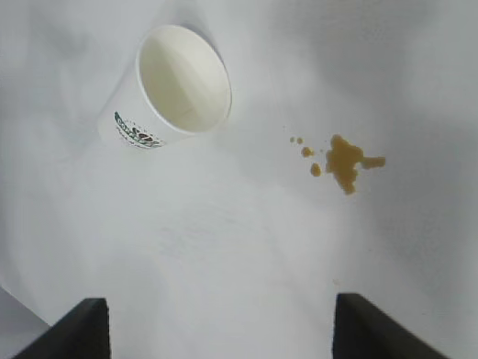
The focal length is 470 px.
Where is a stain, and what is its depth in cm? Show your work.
Pixel: (344, 155)
Edges: (341, 186), (360, 147)
Apparent span = √((360 − 341)² + (186 − 147)²) = 43 px
Actual span ≈ 2.7 cm
Distance = focal length × actual span ÷ apparent span = 470 × 2.7 ÷ 43 = 29.5 cm
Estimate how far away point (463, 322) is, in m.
0.267
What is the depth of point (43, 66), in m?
0.574
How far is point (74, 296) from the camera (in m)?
0.569
